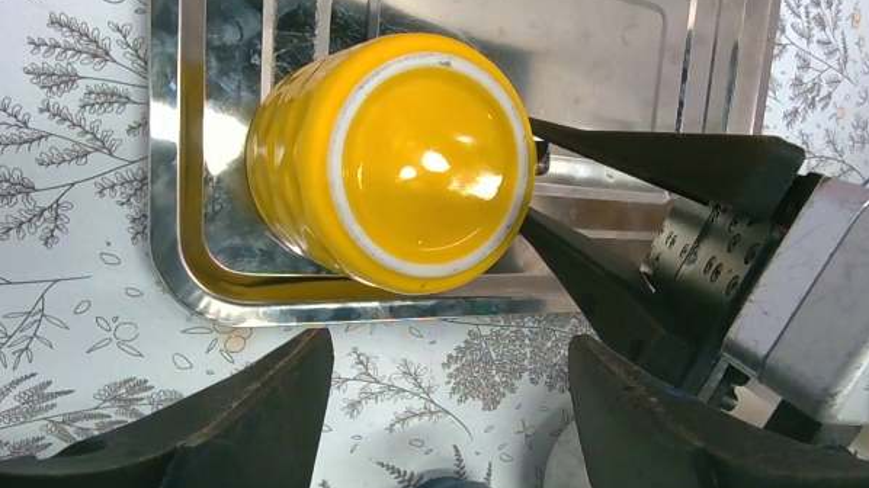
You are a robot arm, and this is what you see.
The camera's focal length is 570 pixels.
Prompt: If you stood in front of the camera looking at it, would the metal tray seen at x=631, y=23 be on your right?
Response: no

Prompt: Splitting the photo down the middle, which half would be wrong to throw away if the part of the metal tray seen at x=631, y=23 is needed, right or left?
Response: right

